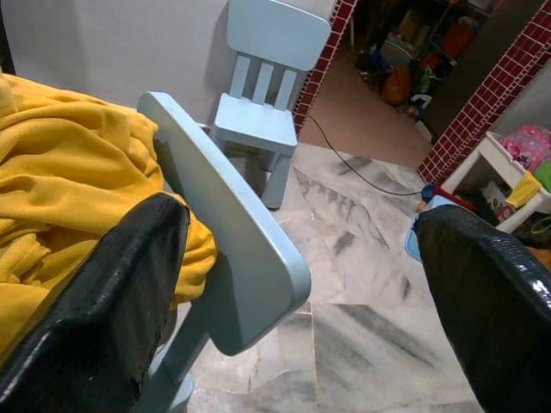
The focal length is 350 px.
Estimate depth: the point at column 419, row 388. In centimeters, please. Use a full sentence. Answer: The depth of the point at column 419, row 388 is 100.8 centimetres.
How far are the point at column 354, row 400 and the point at column 343, row 321 from each other? In centimeters, please. Use a full sentence. Answer: Measured point to point, the point at column 354, row 400 and the point at column 343, row 321 are 22.0 centimetres apart.
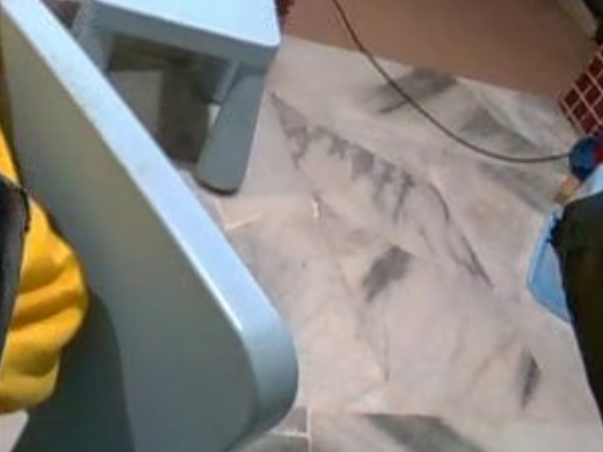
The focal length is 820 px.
Estimate depth: the point at column 113, row 19. In centimeters, please. Use a full sentence. Answer: The depth of the point at column 113, row 19 is 112.0 centimetres.
How far are the point at column 67, row 278 and the point at column 113, row 19 from each other? In centimeters, please. Use a full sentence. Answer: Measured point to point, the point at column 67, row 278 and the point at column 113, row 19 are 81.0 centimetres apart.
